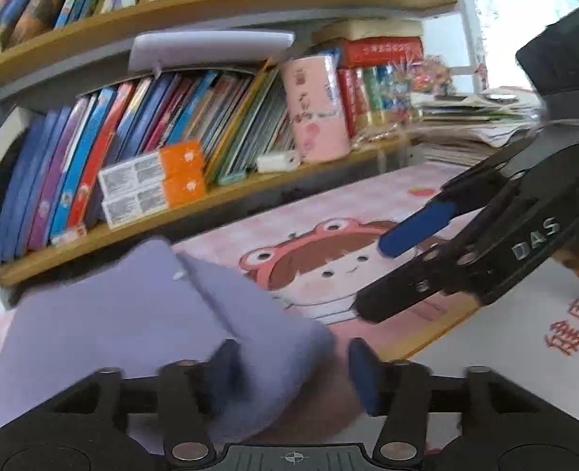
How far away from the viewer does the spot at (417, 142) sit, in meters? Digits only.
0.585
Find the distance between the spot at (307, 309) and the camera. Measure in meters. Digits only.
0.265
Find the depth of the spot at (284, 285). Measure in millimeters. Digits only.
304
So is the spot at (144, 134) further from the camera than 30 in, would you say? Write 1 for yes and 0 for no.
0
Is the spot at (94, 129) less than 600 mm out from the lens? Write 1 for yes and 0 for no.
1
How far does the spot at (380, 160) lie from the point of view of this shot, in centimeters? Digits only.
56.9
